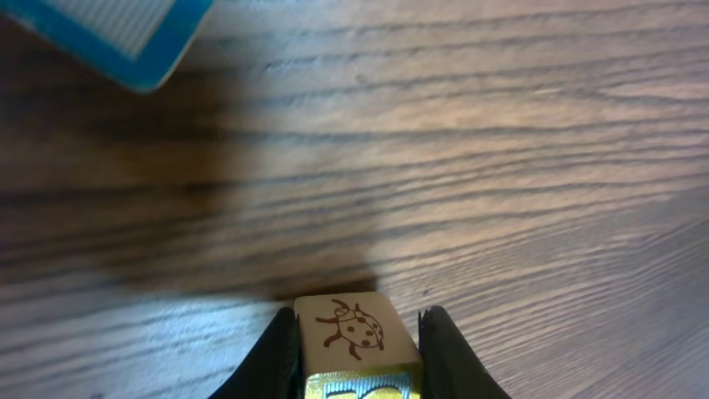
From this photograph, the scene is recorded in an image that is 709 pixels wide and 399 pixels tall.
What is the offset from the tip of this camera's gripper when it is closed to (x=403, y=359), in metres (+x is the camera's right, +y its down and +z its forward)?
(0.012, 0.003, -0.012)

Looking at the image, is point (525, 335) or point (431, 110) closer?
point (431, 110)

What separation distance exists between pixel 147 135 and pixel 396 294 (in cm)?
8.9

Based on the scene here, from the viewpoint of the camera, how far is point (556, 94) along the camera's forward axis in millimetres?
126

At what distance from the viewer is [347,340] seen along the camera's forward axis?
8.9 centimetres

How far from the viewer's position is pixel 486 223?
132 mm

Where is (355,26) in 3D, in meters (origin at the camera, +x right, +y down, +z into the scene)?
(0.000, -0.044, 0.091)

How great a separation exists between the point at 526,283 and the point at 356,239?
8.8 cm

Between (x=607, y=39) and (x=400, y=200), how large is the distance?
9.6 cm

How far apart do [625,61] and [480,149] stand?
7.1 centimetres

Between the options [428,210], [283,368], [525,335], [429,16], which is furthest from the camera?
[525,335]

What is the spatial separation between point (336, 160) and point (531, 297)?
0.379 feet

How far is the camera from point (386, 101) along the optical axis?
0.101 m

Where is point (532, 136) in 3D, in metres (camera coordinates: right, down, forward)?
(0.063, -0.023, 0.127)

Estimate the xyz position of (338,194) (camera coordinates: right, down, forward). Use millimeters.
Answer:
(-5, -2, 104)

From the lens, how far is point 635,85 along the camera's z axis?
0.141 m

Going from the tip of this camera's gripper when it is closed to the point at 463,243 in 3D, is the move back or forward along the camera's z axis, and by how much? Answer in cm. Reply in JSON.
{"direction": "forward", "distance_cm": 3.5}

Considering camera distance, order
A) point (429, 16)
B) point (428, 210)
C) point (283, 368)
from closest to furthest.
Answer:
1. point (283, 368)
2. point (429, 16)
3. point (428, 210)

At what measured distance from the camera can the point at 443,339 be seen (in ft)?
0.245

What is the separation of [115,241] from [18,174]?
0.023m

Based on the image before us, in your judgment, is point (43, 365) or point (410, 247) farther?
point (410, 247)

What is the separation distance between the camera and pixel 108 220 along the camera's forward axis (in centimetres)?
8.2

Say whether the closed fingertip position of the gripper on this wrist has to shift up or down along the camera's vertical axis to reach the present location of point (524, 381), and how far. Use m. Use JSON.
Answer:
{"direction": "down", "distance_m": 0.058}

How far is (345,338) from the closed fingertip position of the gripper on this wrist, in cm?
0.6

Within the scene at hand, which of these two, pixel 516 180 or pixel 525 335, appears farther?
pixel 525 335

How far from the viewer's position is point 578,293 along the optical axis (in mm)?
173

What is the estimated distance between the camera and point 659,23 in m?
0.135
